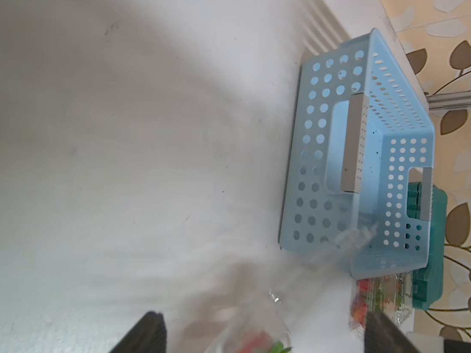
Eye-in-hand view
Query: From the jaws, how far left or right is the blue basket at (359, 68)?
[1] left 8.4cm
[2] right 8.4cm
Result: 2
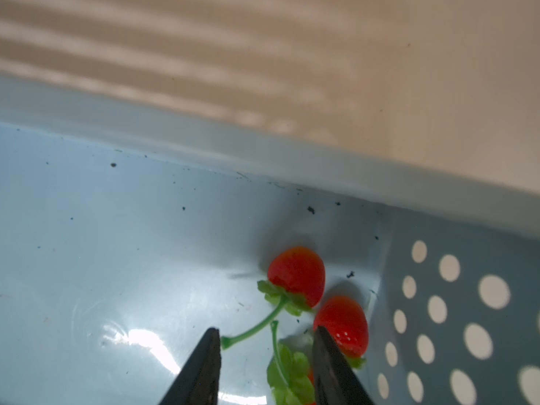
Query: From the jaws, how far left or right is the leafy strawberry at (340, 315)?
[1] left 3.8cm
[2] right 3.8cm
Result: 2
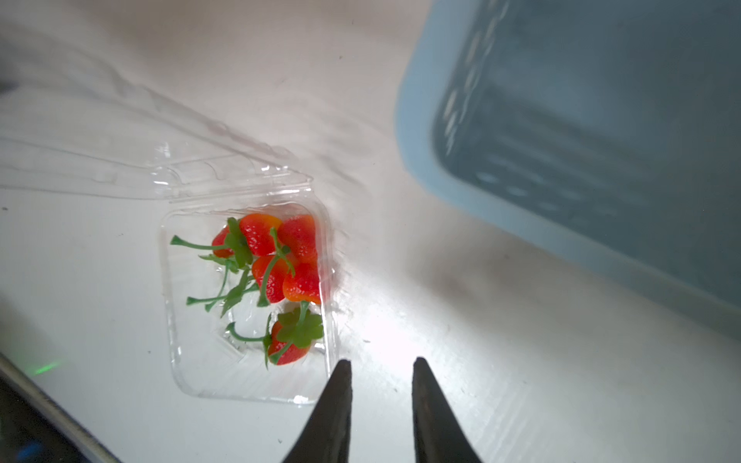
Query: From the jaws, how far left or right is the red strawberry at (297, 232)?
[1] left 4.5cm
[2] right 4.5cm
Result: 1
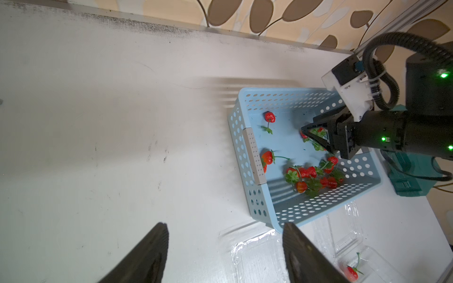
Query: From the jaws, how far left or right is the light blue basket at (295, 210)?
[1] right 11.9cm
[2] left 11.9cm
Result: 1
